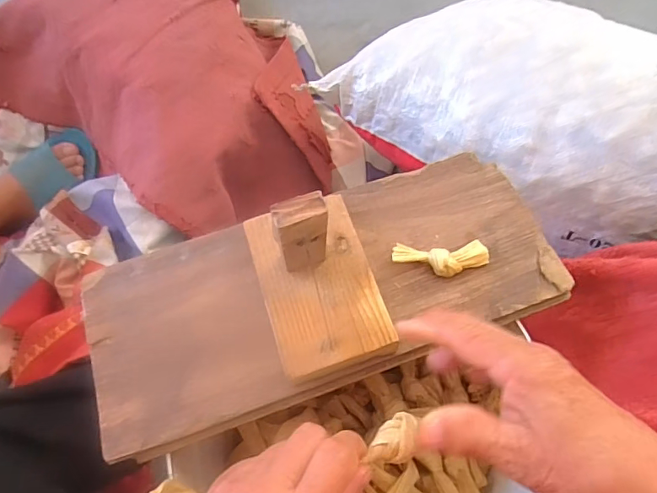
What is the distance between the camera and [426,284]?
40.8cm

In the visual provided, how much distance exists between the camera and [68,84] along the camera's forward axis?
2.291 feet

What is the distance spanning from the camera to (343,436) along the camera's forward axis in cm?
27.0

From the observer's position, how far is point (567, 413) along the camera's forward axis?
0.238m

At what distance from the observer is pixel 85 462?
355 millimetres

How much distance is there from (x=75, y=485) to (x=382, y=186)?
0.337m

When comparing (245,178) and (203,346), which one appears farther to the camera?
(245,178)

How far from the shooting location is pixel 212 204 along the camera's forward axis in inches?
26.31

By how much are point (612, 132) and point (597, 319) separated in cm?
21.0

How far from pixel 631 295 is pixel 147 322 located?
418mm

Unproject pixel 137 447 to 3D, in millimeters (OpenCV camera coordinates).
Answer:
(-138, 145, 352)

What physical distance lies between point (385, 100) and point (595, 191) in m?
0.290

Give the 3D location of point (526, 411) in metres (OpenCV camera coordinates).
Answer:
(0.100, 0.083, 0.245)

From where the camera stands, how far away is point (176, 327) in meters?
0.396

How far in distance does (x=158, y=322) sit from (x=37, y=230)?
0.379 metres

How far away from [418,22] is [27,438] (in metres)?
0.638

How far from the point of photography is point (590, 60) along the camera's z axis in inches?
21.97

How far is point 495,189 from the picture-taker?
1.462ft

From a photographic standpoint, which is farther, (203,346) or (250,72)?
(250,72)

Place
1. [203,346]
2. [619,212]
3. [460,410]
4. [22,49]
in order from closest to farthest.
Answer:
1. [460,410]
2. [203,346]
3. [619,212]
4. [22,49]

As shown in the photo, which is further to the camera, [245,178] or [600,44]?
[245,178]

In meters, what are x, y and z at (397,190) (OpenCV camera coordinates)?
(0.064, -0.052, 0.448)

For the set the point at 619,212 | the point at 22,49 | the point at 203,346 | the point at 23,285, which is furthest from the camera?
the point at 22,49
